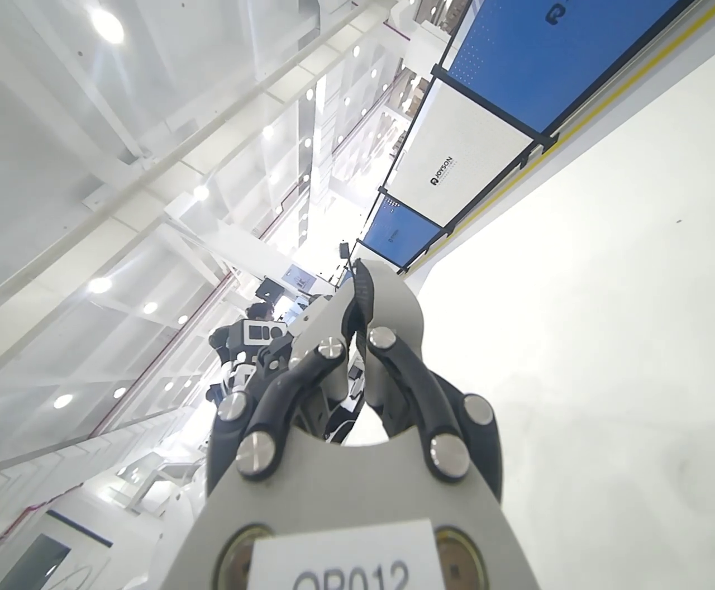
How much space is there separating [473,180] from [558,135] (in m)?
0.758

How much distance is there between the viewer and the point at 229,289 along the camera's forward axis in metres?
7.245

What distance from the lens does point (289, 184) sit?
25.723ft

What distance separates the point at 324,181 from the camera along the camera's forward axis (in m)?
8.257

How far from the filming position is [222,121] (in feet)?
17.773

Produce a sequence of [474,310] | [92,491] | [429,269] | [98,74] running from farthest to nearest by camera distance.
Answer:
[92,491] → [98,74] → [429,269] → [474,310]

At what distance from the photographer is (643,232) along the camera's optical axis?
22.2 cm

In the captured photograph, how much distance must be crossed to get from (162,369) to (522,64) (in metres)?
9.180

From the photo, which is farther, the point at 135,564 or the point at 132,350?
the point at 132,350

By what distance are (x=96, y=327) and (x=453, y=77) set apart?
7.552 metres

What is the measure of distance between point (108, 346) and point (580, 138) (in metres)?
8.536

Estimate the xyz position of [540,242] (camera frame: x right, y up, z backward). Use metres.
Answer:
(0.245, 0.051, -0.347)

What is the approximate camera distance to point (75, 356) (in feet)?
16.568

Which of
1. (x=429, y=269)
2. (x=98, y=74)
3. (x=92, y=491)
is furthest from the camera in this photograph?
(x=92, y=491)

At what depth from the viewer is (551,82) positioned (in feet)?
5.860

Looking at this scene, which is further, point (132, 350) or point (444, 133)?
point (132, 350)

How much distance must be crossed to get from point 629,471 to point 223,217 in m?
7.446

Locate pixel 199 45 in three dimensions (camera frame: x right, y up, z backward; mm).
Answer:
(-3092, 4411, -4685)

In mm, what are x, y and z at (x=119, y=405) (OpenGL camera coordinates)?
(-6150, -3179, -6217)

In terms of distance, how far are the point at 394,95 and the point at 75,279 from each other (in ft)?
31.034

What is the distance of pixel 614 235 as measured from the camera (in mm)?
246

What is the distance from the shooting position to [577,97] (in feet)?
5.856

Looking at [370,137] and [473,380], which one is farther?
[370,137]
